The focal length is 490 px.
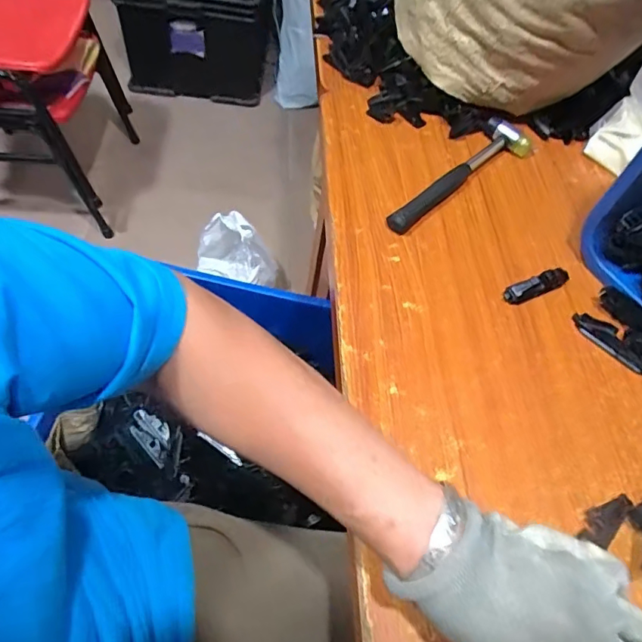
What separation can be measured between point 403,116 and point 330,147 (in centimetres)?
11.5

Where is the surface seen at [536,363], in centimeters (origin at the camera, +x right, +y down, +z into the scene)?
(19.7, 3.9, 45.1)

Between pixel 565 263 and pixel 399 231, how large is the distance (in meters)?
0.179

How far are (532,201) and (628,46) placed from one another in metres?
0.211

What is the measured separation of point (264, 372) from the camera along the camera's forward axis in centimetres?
29.7

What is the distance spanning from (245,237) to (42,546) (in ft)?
2.624

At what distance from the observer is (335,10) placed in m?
0.740

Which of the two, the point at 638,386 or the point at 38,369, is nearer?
the point at 38,369

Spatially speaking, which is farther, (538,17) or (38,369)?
(538,17)

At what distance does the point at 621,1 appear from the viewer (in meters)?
0.491

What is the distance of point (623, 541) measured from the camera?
369mm

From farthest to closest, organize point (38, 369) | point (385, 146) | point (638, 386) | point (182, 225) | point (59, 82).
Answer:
1. point (182, 225)
2. point (59, 82)
3. point (385, 146)
4. point (638, 386)
5. point (38, 369)

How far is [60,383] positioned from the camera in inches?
9.17

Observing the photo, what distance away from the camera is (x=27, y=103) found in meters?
0.976

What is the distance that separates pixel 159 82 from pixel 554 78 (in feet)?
4.990

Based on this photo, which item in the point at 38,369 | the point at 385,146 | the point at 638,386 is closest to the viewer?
the point at 38,369

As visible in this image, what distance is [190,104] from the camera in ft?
5.178

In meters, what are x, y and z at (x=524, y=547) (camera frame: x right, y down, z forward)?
(0.118, 0.131, 0.285)

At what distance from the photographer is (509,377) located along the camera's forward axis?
0.437 metres

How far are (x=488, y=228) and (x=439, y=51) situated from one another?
0.749 feet

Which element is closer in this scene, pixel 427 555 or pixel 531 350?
pixel 427 555

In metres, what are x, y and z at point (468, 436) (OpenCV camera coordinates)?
(0.120, 0.094, 0.401)

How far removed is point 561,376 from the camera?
44.5cm
